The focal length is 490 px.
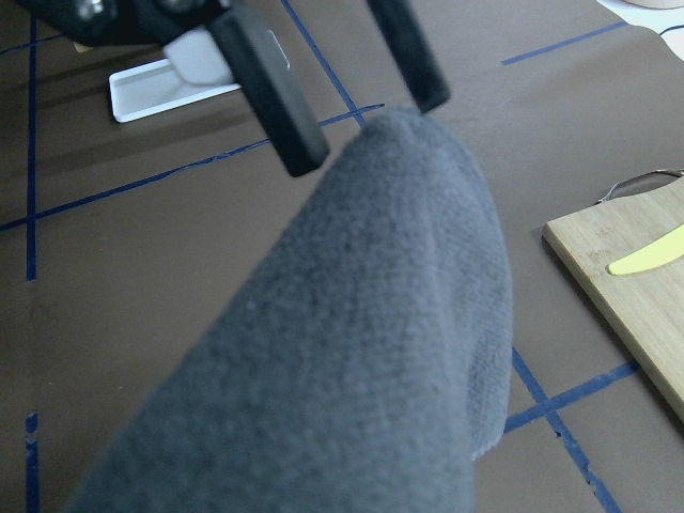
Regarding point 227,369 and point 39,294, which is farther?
point 39,294

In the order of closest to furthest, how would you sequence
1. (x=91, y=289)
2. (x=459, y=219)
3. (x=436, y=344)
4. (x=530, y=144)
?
(x=436, y=344)
(x=459, y=219)
(x=91, y=289)
(x=530, y=144)

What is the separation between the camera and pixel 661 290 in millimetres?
415

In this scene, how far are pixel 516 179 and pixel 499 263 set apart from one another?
0.395m

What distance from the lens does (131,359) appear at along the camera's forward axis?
0.444m

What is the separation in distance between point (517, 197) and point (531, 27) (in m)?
0.319

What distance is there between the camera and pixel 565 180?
51.5 cm

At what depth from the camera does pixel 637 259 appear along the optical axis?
0.432 meters

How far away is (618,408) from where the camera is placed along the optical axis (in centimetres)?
37.8

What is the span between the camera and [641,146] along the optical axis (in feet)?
1.749

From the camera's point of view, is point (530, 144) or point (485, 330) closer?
point (485, 330)

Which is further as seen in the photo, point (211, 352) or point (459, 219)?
point (459, 219)

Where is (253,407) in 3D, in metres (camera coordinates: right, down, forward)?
(-0.018, 0.030, 0.098)

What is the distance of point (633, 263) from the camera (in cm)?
43.0

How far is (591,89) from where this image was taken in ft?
1.954

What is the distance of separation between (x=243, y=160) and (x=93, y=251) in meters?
0.191

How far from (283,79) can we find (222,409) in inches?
5.50

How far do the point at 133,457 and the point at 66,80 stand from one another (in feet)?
2.558

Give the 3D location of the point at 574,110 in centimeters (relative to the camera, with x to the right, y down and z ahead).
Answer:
(27.0, -16.8, 57.6)

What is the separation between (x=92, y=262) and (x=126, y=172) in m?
0.131

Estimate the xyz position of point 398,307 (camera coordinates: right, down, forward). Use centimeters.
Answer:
(1.3, 1.2, 11.5)

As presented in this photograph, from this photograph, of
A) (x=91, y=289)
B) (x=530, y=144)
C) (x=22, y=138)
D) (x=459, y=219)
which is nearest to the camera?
(x=459, y=219)

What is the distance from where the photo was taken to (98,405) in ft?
1.383
